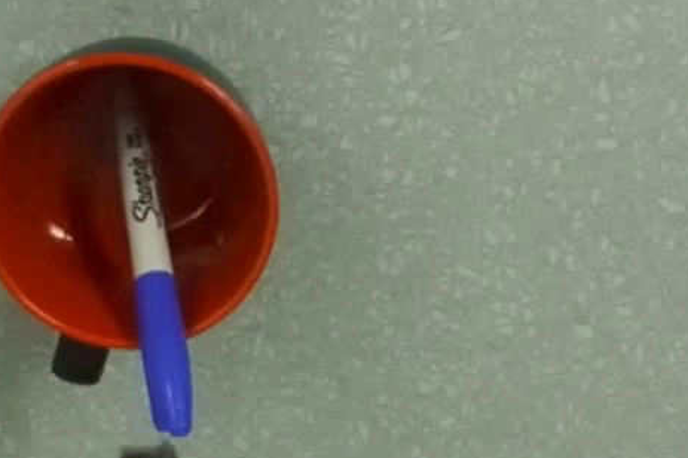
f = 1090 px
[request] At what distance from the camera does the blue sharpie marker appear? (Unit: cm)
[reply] 32 cm
